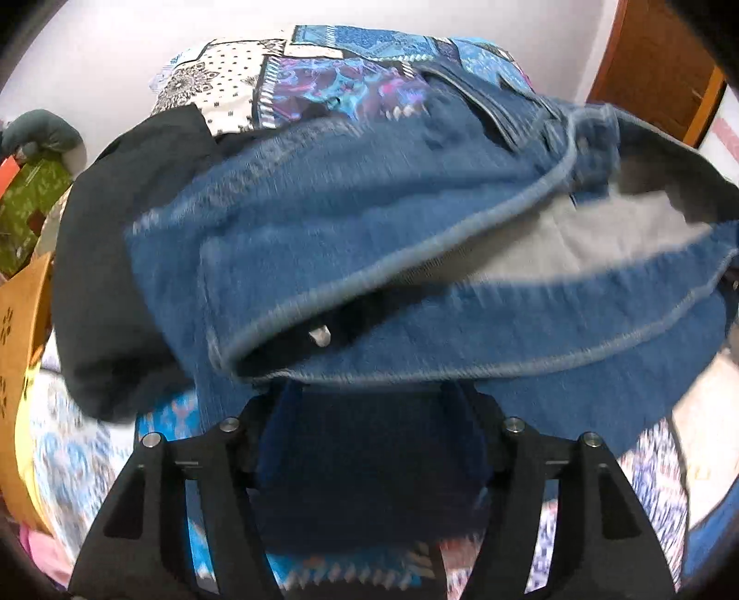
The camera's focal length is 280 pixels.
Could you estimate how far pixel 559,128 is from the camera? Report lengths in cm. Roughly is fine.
13 cm

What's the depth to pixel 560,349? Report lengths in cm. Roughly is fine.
11 cm

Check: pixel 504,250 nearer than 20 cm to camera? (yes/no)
yes

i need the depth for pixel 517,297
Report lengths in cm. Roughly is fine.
11 cm

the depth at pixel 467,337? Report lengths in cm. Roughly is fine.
11 cm

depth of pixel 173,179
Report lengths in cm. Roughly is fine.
15 cm

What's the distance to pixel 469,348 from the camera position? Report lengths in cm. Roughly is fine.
11 cm

